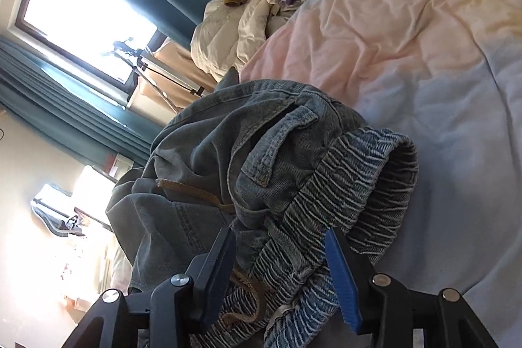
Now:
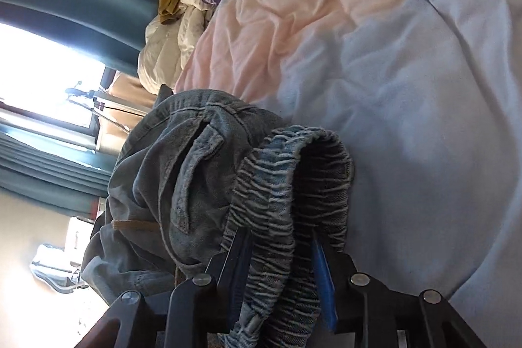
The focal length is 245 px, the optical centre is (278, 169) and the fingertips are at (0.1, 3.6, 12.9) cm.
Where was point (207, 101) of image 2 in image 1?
[303, 88]
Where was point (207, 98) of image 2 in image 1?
[303, 87]
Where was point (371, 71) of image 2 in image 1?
[438, 119]
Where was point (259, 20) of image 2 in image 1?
[344, 39]
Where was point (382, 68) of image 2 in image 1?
[446, 119]
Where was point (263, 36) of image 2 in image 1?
[348, 56]
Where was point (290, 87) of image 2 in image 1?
[368, 110]
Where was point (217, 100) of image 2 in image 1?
[314, 90]
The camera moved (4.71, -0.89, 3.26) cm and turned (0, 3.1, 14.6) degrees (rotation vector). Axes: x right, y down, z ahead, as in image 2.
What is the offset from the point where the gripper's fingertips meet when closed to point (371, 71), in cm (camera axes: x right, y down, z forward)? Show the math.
In image 1: (438, 119)
Lens distortion: too large to triangulate
Depth by eye ≈ 14.1 cm
Right of the camera ≈ 6.0 cm
Down from the camera ≈ -6.3 cm
From the fingertips = (right, down, depth) - fingertips = (6.0, -6.3, 14.1) - (0.1, 3.6, 12.9) = (5.9, -9.9, 1.2) cm
Is that point where the fingertips would close? no
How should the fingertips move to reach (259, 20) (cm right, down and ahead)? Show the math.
In image 1: (344, 39)
Lens distortion: too large to triangulate
Depth by eye ≈ 24.4 cm
Right of the camera ≈ -2.2 cm
Down from the camera ≈ -17.2 cm
From the fingertips = (right, down, depth) - fingertips = (-2.2, -17.2, 24.4) - (0.1, 3.6, 12.9) = (-2.3, -20.8, 11.5) cm
Is that point where the fingertips would close? no
